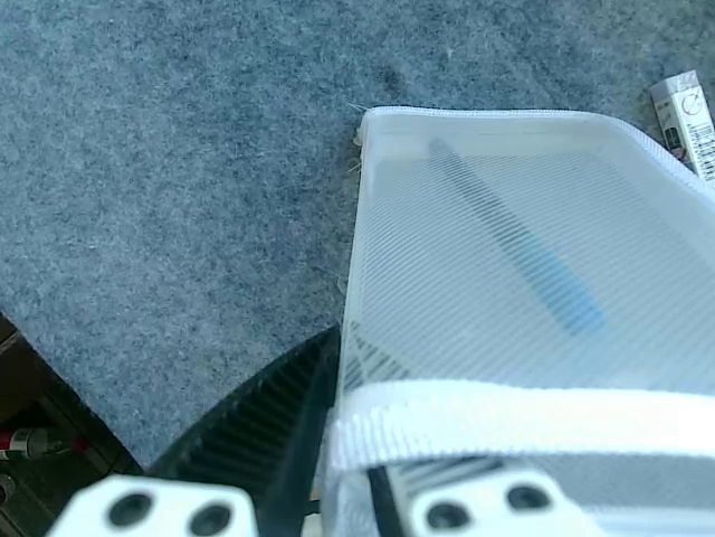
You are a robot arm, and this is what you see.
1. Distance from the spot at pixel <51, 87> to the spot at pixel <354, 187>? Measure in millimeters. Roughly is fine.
163
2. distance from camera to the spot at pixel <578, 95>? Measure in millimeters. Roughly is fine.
249
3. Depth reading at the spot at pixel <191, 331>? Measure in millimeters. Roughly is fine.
263
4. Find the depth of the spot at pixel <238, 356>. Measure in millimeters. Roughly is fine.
263
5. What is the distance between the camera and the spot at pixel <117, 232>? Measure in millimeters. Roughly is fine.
262
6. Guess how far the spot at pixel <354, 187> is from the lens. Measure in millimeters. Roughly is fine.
256
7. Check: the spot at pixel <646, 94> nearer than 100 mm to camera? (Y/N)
N
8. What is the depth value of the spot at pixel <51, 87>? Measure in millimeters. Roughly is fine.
258
